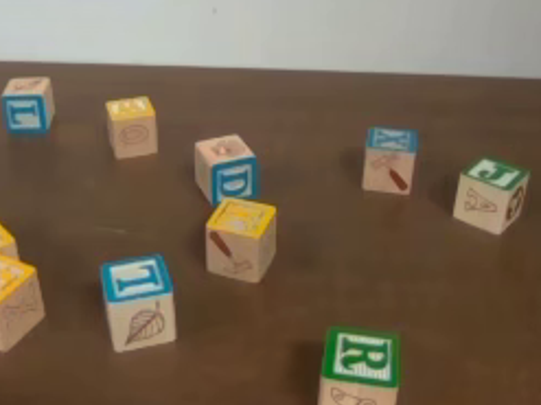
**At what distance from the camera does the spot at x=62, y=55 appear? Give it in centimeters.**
Close to 62.9 centimeters.

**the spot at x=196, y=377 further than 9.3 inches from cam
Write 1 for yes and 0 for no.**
1

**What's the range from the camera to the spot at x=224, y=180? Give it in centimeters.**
Its depth is about 43.2 centimeters.

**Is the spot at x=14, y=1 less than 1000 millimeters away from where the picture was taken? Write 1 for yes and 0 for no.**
1

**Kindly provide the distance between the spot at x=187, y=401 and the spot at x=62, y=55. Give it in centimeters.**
Estimated: 41.3 centimeters.

